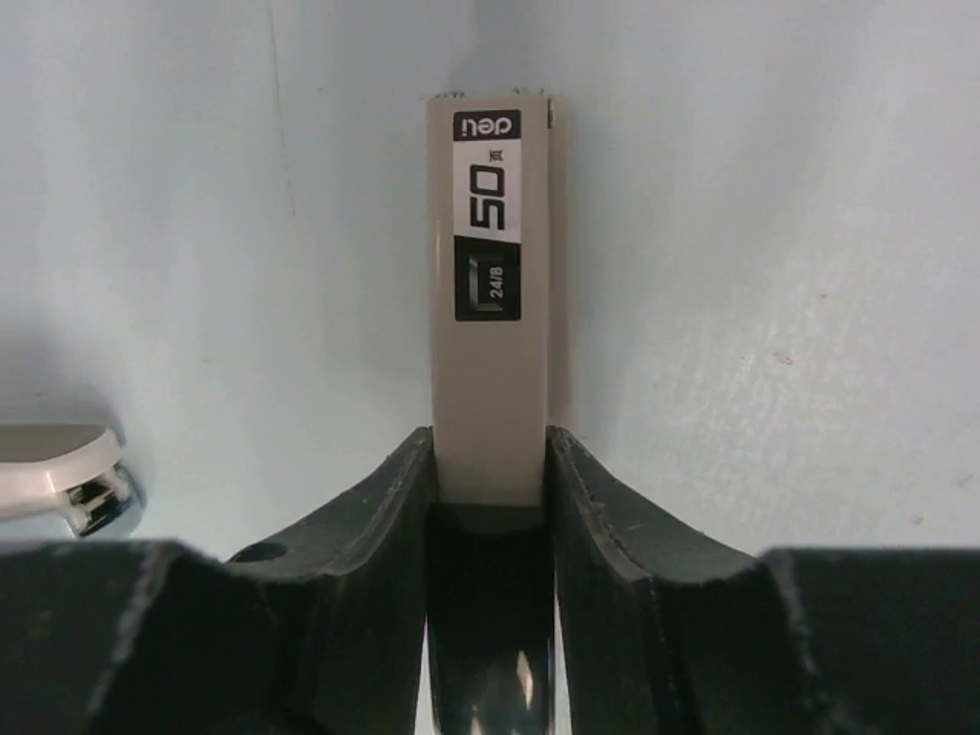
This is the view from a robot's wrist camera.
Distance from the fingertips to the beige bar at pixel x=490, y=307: 0.036 metres.
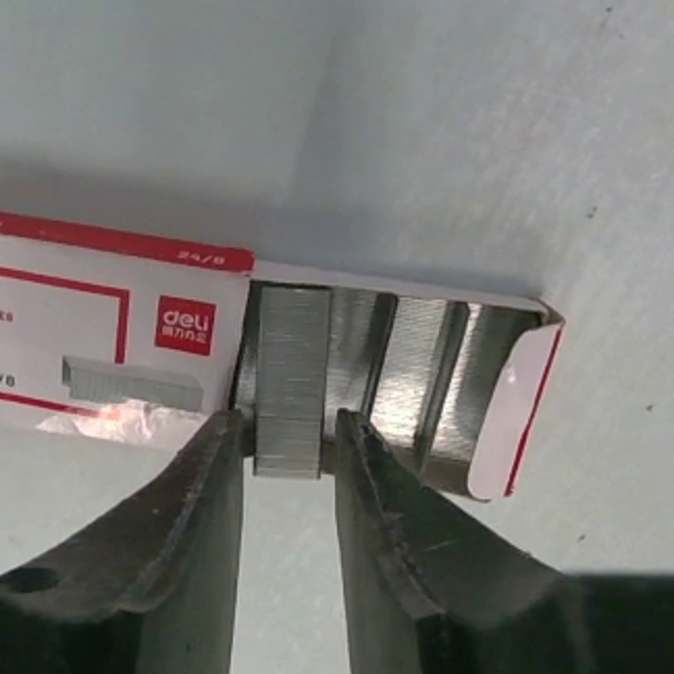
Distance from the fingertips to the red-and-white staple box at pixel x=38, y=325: 0.048 metres.
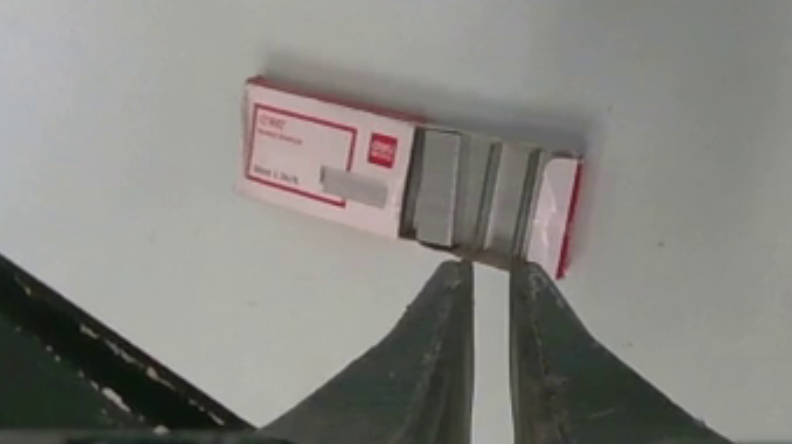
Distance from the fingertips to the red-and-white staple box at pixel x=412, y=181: 0.146 metres.
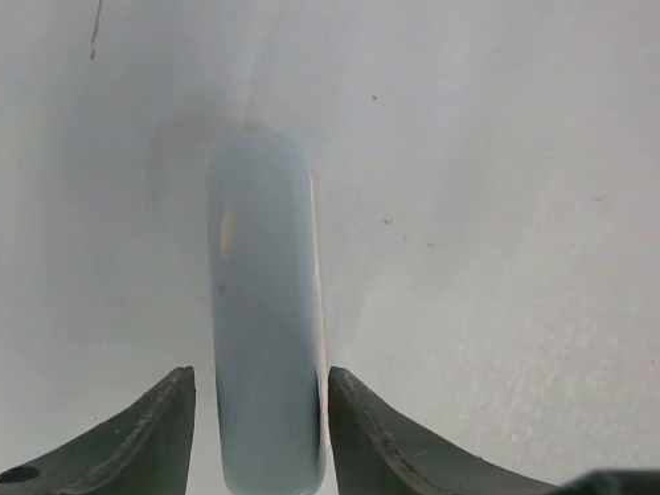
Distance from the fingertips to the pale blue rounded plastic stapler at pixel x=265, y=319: 0.015 metres.
